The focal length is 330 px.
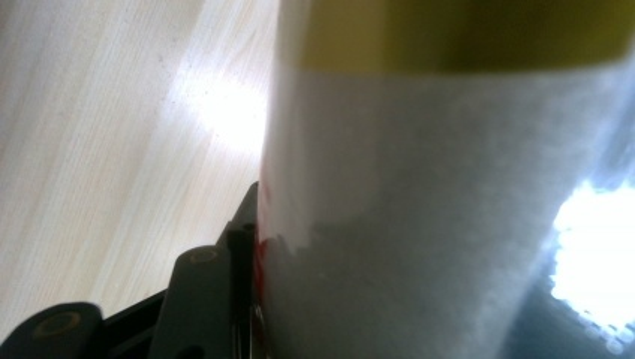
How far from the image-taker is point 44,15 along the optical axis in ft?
0.403

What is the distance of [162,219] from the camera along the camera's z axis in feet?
0.824

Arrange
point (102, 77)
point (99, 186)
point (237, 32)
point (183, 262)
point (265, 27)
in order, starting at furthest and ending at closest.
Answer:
point (265, 27), point (237, 32), point (99, 186), point (102, 77), point (183, 262)

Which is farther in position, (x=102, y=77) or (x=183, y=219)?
(x=183, y=219)

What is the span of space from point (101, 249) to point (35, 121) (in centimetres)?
9.4

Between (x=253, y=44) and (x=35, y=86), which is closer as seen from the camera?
(x=35, y=86)

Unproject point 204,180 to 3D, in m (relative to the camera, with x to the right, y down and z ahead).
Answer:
(-0.101, 0.001, 0.292)

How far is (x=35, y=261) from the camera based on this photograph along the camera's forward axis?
15.8 centimetres

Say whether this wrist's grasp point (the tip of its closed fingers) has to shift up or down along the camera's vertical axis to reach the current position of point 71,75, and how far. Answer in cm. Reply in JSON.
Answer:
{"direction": "up", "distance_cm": 5.2}

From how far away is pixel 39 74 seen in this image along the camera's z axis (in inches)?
5.06

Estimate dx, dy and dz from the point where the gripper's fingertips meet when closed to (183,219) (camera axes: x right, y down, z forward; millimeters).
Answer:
(-124, 28, 169)

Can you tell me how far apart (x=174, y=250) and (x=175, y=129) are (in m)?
0.119

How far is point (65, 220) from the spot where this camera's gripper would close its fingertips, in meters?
0.149

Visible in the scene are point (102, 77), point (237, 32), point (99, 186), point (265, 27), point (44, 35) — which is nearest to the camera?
point (44, 35)

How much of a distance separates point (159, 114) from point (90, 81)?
53 mm

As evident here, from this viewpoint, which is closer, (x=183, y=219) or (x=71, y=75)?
(x=71, y=75)

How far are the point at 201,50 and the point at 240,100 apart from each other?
0.273 feet

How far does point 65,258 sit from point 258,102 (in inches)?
8.62

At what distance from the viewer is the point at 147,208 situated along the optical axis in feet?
0.744

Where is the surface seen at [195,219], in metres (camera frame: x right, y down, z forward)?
(-0.113, 0.037, 0.304)

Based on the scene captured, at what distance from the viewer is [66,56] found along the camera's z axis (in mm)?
136

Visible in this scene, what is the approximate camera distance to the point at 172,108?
213 mm

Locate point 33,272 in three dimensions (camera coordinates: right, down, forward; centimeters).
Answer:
(-14.0, 4.6, 16.0)

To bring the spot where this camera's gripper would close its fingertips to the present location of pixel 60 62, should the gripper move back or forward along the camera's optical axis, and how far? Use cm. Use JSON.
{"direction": "forward", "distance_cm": 2.2}

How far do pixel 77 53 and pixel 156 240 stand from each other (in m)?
0.154

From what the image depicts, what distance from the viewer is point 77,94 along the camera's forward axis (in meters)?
0.147

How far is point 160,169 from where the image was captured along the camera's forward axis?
0.738 ft
